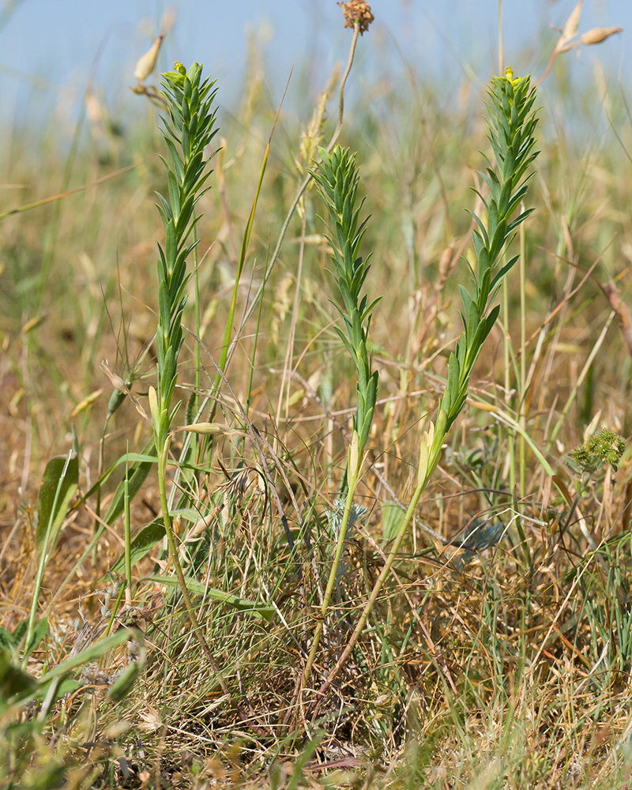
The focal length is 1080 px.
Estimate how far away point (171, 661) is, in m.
0.397
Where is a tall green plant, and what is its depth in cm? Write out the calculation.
Location: (478, 296)
Opposite edges: (312, 709), (525, 78)
Apparent span = sqrt((525 - 312)^2 + (709 - 78)^2) = 666 px
True span ≈ 22.2 cm
Distance from the camera = focal length * true span / apparent span = 1080 * 22.2 / 666 = 36.0 cm
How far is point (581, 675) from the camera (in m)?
0.411
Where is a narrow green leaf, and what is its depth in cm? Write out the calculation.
Location: (55, 498)
Opposite edges: (40, 554), (67, 456)
Apparent span = sqrt((67 - 40)^2 + (554 - 456)^2) = 102 px
True span ≈ 4.2 cm
Distance from the camera = focal length * true span / apparent span = 1080 * 4.2 / 102 = 44.5 cm
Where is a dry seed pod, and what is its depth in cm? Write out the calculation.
Location: (148, 60)
Opposite edges: (138, 80), (163, 33)
Apparent span = sqrt((163 - 138)^2 + (80 - 33)^2) = 53 px
True span ≈ 2.4 cm
Distance from the camera = focal length * true span / apparent span = 1080 * 2.4 / 53 = 48.9 cm
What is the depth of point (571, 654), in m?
0.444
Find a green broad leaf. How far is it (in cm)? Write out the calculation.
Location: (217, 596)
Opposite edges: (144, 577), (272, 613)
Apparent span = sqrt((272 - 144)^2 + (613 - 577)^2) = 133 px
True span ≈ 4.8 cm
Distance from the camera = focal length * true span / apparent span = 1080 * 4.8 / 133 = 39.0 cm
